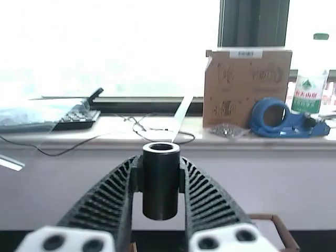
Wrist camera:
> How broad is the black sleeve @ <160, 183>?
Roughly 1.9 cm
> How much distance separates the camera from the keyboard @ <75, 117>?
Roughly 54.4 cm
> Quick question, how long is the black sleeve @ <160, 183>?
Roughly 4.2 cm
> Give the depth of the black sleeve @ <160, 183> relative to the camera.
Roughly 12.5 cm
